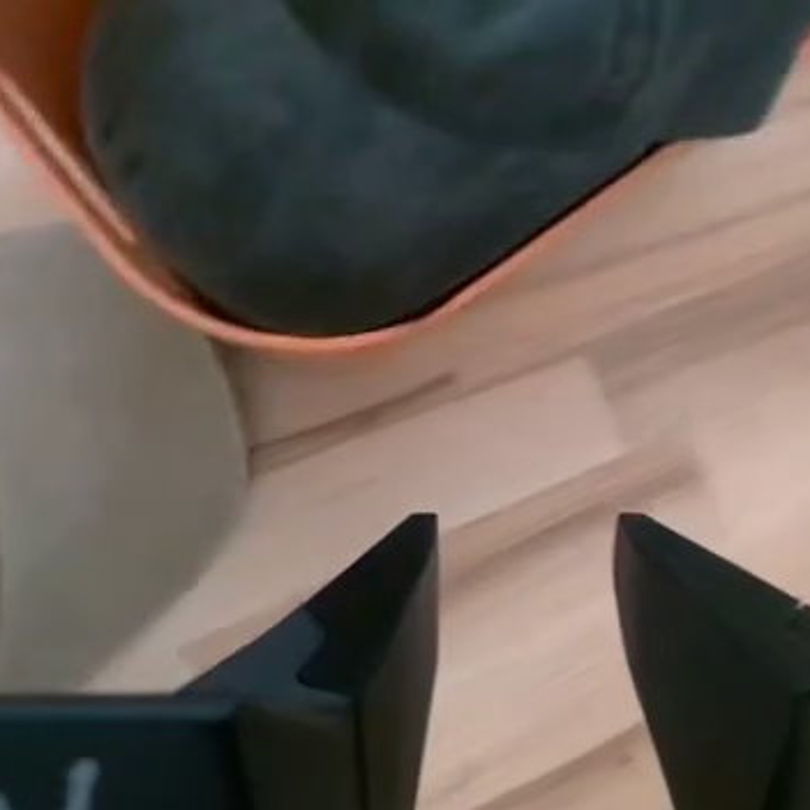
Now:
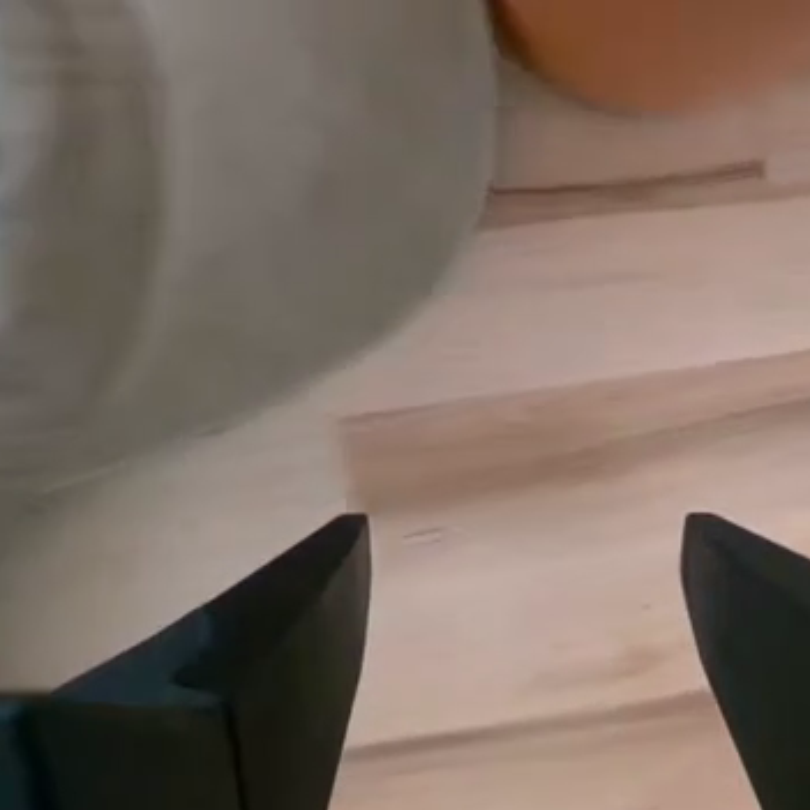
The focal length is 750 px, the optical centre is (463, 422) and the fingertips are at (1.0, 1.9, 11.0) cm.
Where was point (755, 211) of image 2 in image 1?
[458, 407]
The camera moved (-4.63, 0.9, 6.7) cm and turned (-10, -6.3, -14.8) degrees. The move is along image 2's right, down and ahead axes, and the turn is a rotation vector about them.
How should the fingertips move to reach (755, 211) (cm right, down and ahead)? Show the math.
In image 1: (458, 407)
Lens distortion: small
Corrected for the turn = (458, 407) rotated by (10, 6.3, 14.8) degrees = (562, 285)
Disparity in x = 562 - 755 = -193 px
Pixels from centre = 562 - 463 = 99 px
Depth = (focal length × move right - pixels from centre × move ahead) / disparity = (750 × (-4.63) - 99 × 6.7) / (-193) = (-3472.5 - 663.3) / (-193) = -4135.8 / (-193) = 21.4 cm
Right of the camera = (x - centre x) × depth / focal length = (755 - 463) × 21.4 / 750 = 8.3 cm
Down from the camera = (y - centre y) × depth / focal length = (211 - 422) × 21.4 / 750 = -6.0 cm
Offset = (right, down, depth) - fingertips = (8.3, -6.0, 21.4) - (1.0, 1.9, 11.0) = (7.3, -7.9, 10.4) cm
If I closed now, would that point be between the fingertips? no
